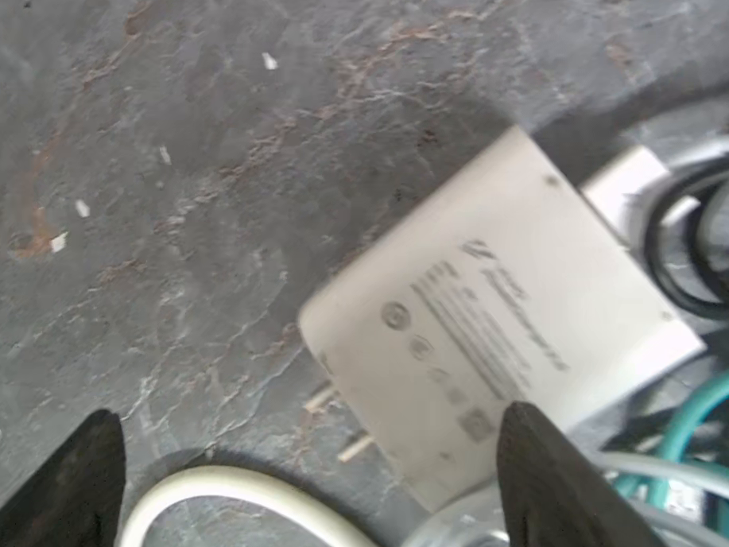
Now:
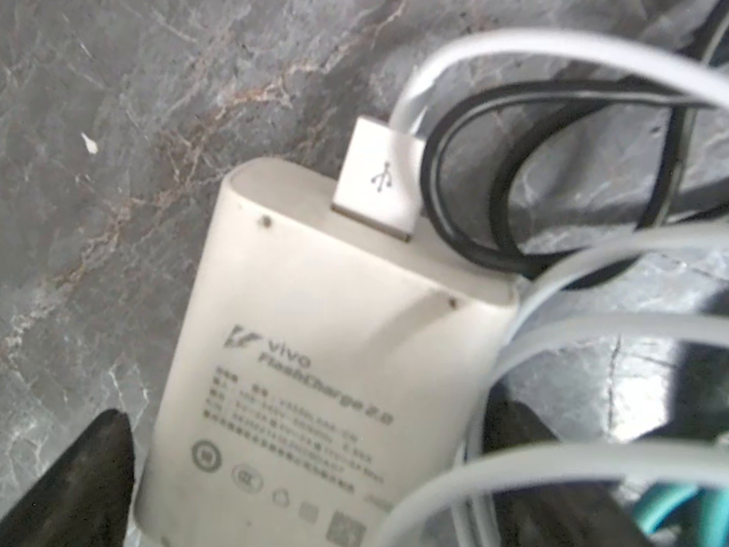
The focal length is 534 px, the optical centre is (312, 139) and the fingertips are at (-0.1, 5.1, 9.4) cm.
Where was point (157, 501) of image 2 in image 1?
[334, 325]
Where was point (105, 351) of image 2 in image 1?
[254, 236]
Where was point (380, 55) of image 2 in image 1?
[529, 8]
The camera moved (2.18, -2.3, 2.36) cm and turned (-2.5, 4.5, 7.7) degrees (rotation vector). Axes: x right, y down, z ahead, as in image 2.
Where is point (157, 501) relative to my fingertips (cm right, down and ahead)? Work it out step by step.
Same point in image 1: (334, 325)
Lens distortion: small
Corrected for the turn = (334, 325) rotated by (2.5, -4.5, -7.7) degrees = (315, 297)
Disparity in y = 297 - 501 = -204 px
Pixels from centre = 297 - 139 = 158 px
Depth = (focal length * move down - pixels from centre * move ahead) / disparity = (534 * (-2.3) - 158 * 2.36) / (-204) = (-1228.2 - 372.88) / (-204) = -1601.08 / (-204) = 7.8 cm
Right of the camera: about -2.3 cm
Down from the camera: about 5.0 cm
From the fingertips = (right, down, depth) - fingertips = (-2.3, 5.0, 7.8) - (-0.1, 5.1, 9.4) = (-2.2, -0.1, -1.6) cm
Would closing now pinch that exact spot? maybe
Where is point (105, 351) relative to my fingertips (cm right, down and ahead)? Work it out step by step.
Same point in image 1: (254, 236)
Lens distortion: small
Corrected for the turn = (254, 236) rotated by (2.5, -4.5, -7.7) degrees = (224, 223)
Disparity in y = 223 - 351 = -128 px
Pixels from centre = 223 - 139 = 84 px
Depth = (focal length * move down - pixels from centre * move ahead) / disparity = (534 * (-2.3) - 84 * 2.36) / (-128) = (-1228.2 - 198.24) / (-128) = -1426.44 / (-128) = 11.1 cm
Right of the camera: about -4.4 cm
Down from the camera: about 4.2 cm
From the fingertips = (right, down, depth) - fingertips = (-4.4, 4.2, 11.1) - (-0.1, 5.1, 9.4) = (-4.3, -0.9, 1.7) cm
Would closing now pinch that exact spot? no
